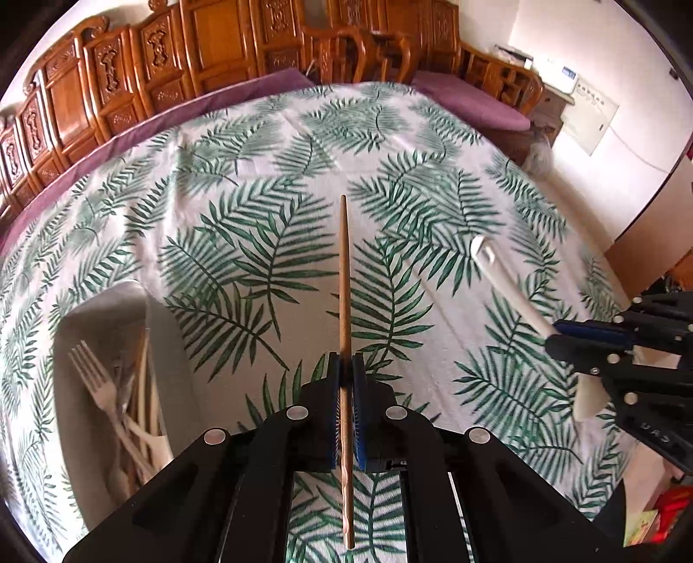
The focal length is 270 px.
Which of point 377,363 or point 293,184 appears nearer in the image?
point 377,363

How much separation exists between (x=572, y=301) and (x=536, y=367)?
0.108 meters

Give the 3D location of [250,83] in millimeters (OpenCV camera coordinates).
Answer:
(-354, -783, 708)

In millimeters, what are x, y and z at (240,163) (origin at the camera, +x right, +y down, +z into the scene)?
(-132, -165, 286)

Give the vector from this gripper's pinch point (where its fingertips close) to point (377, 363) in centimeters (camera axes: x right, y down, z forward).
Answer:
(2.3, 1.4, 5.4)

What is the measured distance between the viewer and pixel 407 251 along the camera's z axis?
0.231 meters

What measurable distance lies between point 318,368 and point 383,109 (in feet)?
1.410

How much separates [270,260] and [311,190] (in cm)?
9.4

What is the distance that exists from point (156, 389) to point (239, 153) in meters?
0.302

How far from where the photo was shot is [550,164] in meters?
1.140

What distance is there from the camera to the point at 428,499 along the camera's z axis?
0.149ft

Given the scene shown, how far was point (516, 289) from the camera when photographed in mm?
133

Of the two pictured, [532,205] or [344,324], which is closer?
[344,324]

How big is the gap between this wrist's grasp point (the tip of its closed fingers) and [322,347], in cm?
6.0

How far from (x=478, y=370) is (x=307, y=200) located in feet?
0.727

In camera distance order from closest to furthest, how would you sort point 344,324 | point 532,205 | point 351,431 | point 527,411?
point 351,431 < point 344,324 < point 527,411 < point 532,205

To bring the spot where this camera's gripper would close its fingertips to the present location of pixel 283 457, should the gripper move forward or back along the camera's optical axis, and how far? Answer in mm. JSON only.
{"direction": "back", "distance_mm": 70}

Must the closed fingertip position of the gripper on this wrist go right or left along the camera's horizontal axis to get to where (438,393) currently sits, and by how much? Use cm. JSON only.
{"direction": "right", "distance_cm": 6.7}

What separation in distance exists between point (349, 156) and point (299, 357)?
0.246 meters

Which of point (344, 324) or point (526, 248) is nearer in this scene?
point (344, 324)

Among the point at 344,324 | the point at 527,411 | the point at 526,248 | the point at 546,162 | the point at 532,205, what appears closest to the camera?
the point at 344,324

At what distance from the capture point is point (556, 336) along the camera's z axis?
4.81 inches

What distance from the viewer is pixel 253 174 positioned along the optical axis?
0.902 ft

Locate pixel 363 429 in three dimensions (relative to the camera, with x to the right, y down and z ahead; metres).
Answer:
(0.005, 0.041, 0.074)

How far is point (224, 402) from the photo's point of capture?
6.43 inches

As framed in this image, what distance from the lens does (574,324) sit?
119mm

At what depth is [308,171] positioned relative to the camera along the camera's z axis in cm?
27.8
